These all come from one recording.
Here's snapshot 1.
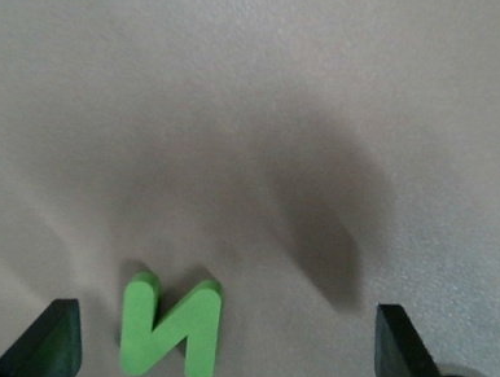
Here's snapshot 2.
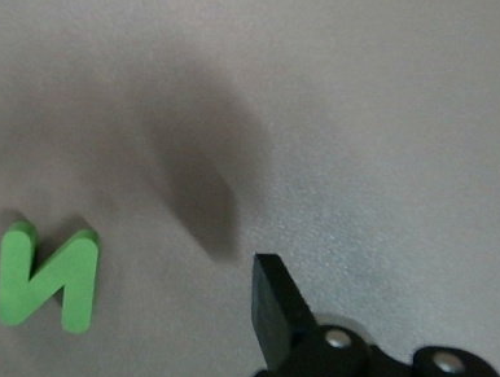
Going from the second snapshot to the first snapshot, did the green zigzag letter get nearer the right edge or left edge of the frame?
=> right edge
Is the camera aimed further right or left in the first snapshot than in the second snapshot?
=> left
